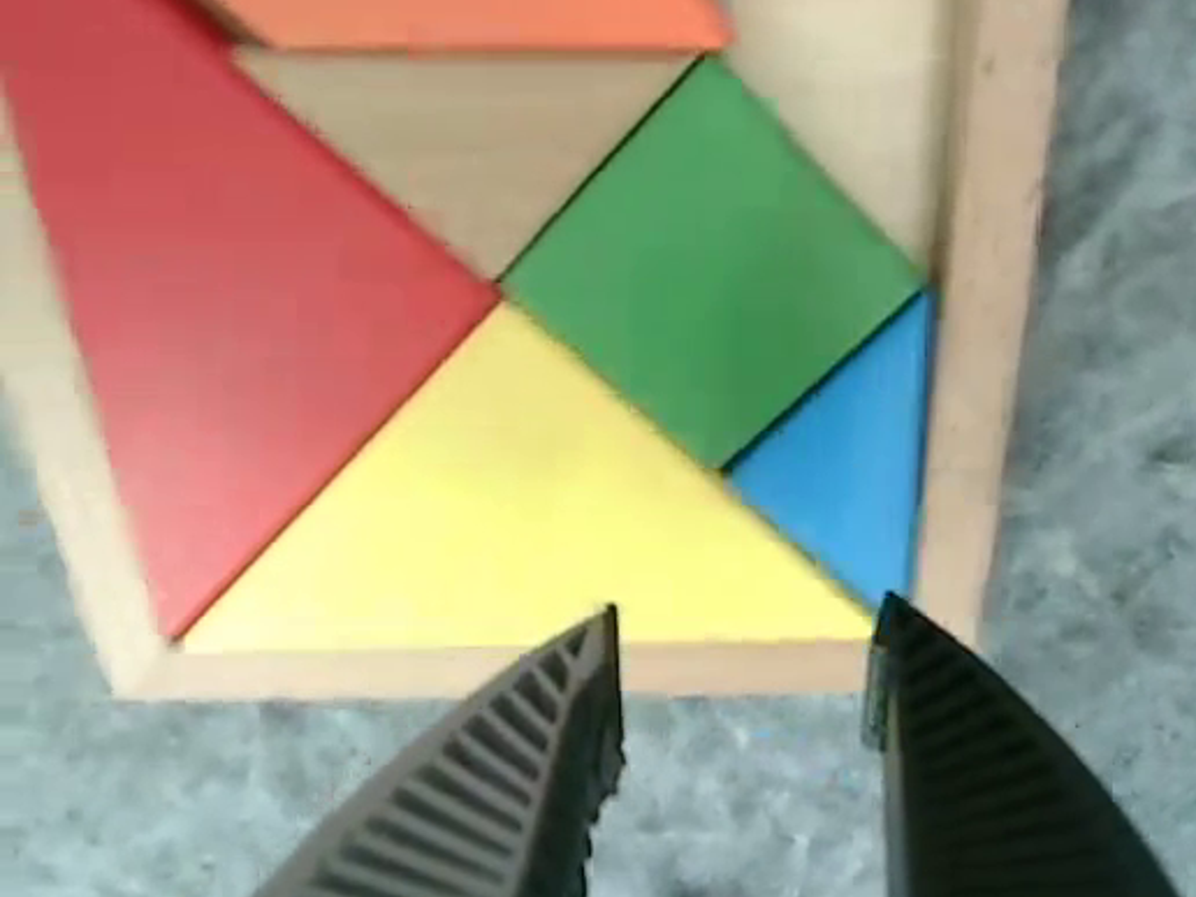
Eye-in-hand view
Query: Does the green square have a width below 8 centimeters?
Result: Yes
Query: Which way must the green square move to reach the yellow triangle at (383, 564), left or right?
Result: Left
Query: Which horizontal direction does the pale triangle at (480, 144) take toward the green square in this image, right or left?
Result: Right
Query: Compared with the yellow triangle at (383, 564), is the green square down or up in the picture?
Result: Up
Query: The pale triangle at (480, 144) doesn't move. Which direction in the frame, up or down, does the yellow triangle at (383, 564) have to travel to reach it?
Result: Up
